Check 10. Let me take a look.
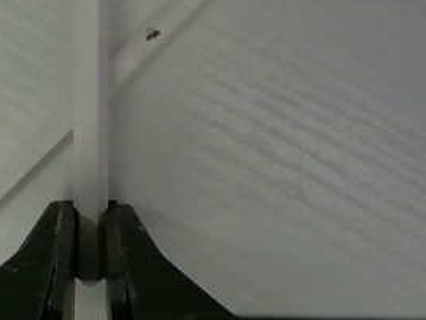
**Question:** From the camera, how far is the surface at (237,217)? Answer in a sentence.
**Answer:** The surface at (237,217) appears at a camera distance of 15.3 cm.

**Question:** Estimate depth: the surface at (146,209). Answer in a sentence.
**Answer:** In camera coordinates, the surface at (146,209) has a depth of 14.9 cm.

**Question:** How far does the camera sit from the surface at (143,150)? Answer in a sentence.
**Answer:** Seen from the camera, the surface at (143,150) lies at a depth of 14.6 cm.

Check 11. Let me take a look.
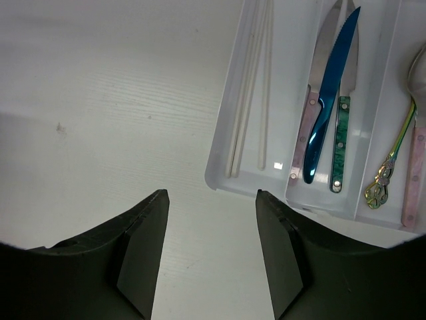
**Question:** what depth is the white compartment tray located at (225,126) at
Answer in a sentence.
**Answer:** From where the picture was taken, the white compartment tray located at (225,126) is about 34.0 cm away.

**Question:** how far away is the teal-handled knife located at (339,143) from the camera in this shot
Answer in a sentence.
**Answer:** From the look of it, the teal-handled knife located at (339,143) is 30.8 cm from the camera.

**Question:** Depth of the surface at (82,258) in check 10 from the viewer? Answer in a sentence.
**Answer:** The depth of the surface at (82,258) in check 10 is 14.8 cm.

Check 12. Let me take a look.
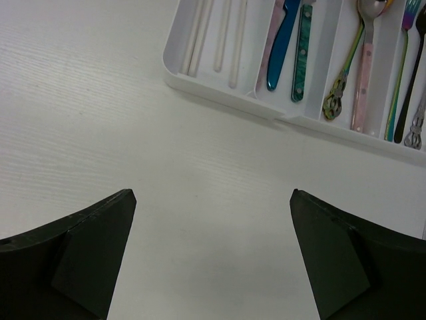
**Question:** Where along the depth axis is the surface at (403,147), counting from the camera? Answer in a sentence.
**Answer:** The distance from the camera to the surface at (403,147) is 31.0 cm.

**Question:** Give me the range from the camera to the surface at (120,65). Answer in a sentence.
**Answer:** Seen from the camera, the surface at (120,65) lies at a depth of 27.6 cm.

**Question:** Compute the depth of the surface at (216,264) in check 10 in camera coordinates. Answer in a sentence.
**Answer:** The distance between the lens and the surface at (216,264) in check 10 is 15.5 cm.

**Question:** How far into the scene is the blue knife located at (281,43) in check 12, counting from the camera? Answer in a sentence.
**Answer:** The blue knife located at (281,43) in check 12 appears at a camera distance of 29.8 cm.

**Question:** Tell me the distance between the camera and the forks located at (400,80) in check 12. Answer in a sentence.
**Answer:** The camera depth at the forks located at (400,80) in check 12 is 33.1 cm.

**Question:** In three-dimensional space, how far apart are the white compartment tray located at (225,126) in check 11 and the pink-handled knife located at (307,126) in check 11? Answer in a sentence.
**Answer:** The Euclidean distance from the white compartment tray located at (225,126) in check 11 to the pink-handled knife located at (307,126) in check 11 measures 10.1 cm.

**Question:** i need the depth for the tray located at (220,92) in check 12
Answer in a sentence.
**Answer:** From the lens, the tray located at (220,92) in check 12 is about 25.9 cm away.

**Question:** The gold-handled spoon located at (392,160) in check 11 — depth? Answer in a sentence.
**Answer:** The distance from the camera to the gold-handled spoon located at (392,160) in check 11 is 30.3 cm.

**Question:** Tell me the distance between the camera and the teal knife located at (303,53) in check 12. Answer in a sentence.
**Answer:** The camera sees the teal knife located at (303,53) in check 12 at a depth of 30.1 cm.

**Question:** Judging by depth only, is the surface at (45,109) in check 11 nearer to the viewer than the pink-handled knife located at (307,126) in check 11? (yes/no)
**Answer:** no

